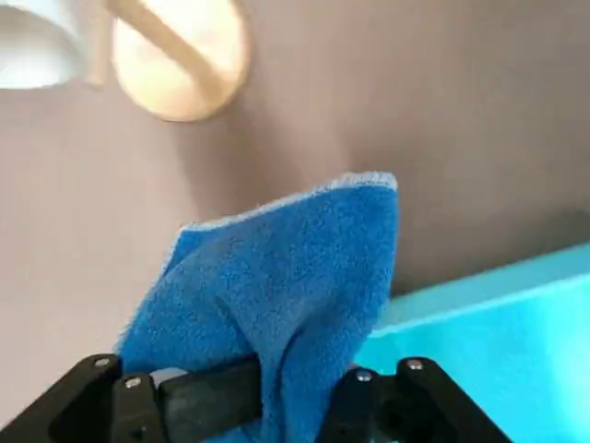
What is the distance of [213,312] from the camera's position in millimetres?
126

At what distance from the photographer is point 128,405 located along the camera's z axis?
9.2 centimetres

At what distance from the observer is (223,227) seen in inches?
5.59

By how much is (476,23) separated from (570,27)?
0.08 metres

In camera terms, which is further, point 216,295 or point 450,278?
point 450,278

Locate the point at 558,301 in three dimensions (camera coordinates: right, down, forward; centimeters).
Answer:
(26.0, 7.4, 35.2)

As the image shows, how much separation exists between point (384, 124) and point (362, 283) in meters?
0.28

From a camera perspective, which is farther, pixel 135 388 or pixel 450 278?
pixel 450 278

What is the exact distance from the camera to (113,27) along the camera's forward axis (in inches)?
15.41

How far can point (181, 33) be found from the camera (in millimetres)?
379

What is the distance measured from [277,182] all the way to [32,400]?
418 mm

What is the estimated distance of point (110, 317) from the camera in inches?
16.80

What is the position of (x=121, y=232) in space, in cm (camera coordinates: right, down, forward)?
(-20.5, 0.6, 41.6)

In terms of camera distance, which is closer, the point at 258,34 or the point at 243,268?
the point at 243,268

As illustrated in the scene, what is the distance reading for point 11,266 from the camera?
1.446 feet

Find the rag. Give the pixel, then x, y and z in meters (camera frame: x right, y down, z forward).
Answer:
(277, 304), at (-0.007, 0.027, 0.124)

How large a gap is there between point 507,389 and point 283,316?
1.166 feet

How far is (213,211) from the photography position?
398 mm
